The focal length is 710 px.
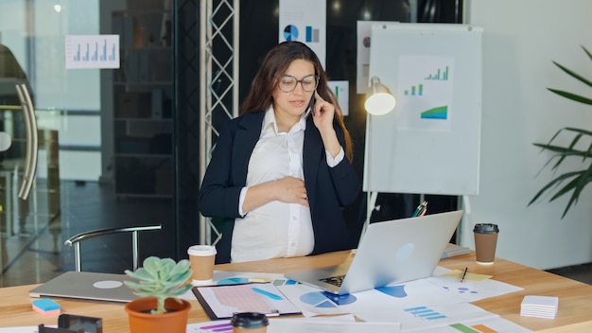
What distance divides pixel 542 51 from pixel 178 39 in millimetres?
2462

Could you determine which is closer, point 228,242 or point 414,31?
point 228,242

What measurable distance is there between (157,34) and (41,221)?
47.4 inches

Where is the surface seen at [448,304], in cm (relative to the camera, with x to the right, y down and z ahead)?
(38, 35, 179)

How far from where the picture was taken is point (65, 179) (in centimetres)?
389

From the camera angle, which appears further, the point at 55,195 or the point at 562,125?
the point at 562,125

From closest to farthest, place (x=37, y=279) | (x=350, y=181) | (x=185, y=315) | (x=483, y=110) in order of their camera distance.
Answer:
(x=185, y=315) → (x=350, y=181) → (x=37, y=279) → (x=483, y=110)

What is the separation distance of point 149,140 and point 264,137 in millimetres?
1584

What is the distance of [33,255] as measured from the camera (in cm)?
385

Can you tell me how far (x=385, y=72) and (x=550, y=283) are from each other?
2.20 metres

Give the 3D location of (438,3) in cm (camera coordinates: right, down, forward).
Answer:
(93, -106, 466)

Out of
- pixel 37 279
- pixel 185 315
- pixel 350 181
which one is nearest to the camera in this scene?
pixel 185 315

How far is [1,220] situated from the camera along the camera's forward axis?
3758 millimetres

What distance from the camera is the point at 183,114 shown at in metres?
4.06

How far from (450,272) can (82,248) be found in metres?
2.55

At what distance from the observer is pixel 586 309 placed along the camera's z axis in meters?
1.77

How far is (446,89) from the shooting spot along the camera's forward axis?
13.3 feet

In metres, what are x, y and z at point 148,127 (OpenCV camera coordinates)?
(-0.83, -0.22, 4.02)

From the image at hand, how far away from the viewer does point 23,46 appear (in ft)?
12.2

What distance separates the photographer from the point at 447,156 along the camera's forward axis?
4035mm

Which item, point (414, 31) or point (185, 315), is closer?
point (185, 315)

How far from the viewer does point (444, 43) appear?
4055mm

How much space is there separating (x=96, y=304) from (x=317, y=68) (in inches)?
48.6
